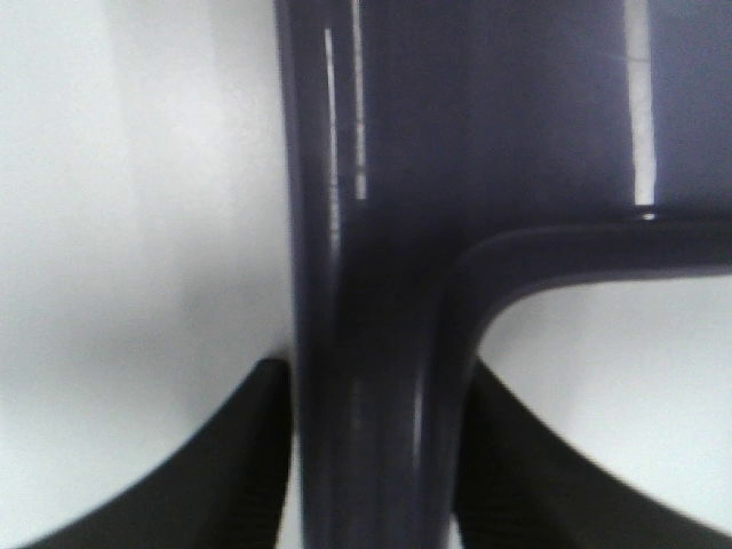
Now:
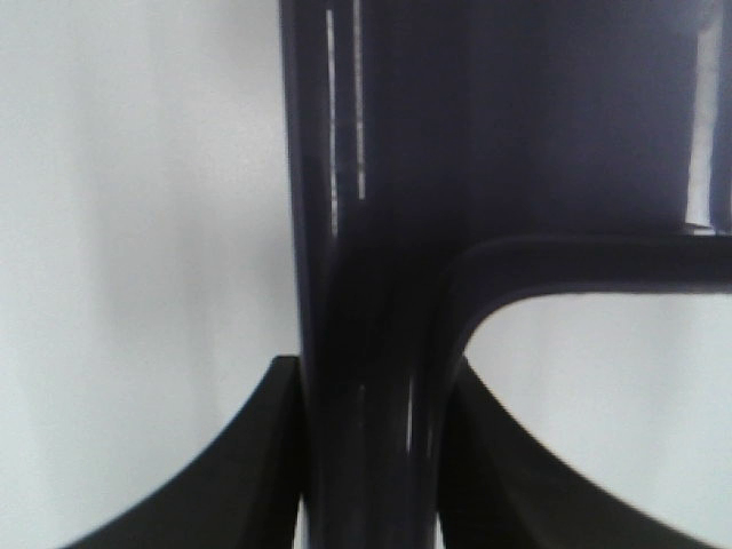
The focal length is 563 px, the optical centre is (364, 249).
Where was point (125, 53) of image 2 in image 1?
out of view
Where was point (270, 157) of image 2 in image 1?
[202, 171]
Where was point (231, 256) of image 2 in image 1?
[161, 312]
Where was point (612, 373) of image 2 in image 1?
[693, 430]
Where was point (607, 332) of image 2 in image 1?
[689, 380]
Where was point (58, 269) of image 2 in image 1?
out of view
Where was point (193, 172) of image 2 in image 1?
[91, 198]
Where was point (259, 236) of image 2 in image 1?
[197, 282]
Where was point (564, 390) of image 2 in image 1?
[629, 455]
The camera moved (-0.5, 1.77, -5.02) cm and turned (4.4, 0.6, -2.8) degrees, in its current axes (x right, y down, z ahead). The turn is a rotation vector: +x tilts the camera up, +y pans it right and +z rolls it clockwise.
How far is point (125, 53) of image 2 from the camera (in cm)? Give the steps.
Same point in image 1: out of view, so can't triangulate
Depth ~ 14.8 cm
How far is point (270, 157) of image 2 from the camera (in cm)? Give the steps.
Same point in image 1: (202, 171)
Lens distortion: small
With the camera's turn undone = (202, 171) rotated by (-4.4, -0.6, 2.8) degrees = (200, 207)
Shift in x = 200 - 270 = -70 px
Pixels from centre = 200 - 364 = -164 px
Depth = (focal length * move right - pixels from centre * move ahead) / shift = (563 * (-0.5) - (-164) * (-5.02)) / (-70) = (-281.5 - 823.28) / (-70) = -1104.78 / (-70) = 15.8 cm
